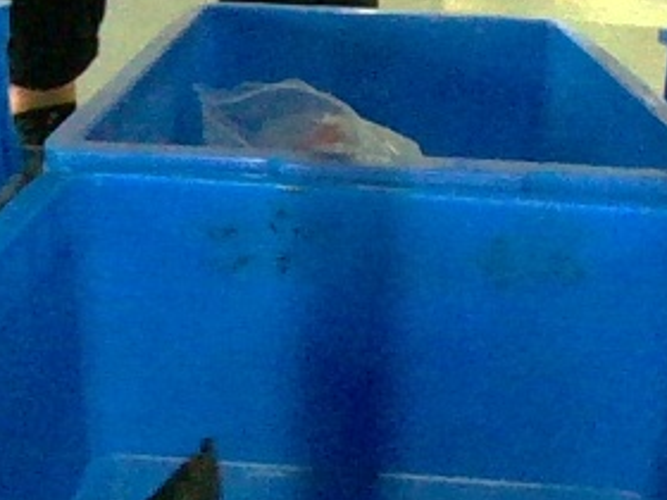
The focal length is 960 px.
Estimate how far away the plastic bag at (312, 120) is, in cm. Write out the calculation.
Actual size ≈ 13.1 cm
Edges: (202, 113), (382, 125)
Size in the image = √((382 − 202)² + (125 − 113)²) = 180 px
Distance = focal length × actual size ÷ size in the image = 960 × 13.1 ÷ 180 = 69.9 cm
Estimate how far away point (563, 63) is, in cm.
81.4
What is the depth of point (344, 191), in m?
0.44
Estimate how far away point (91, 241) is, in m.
0.45
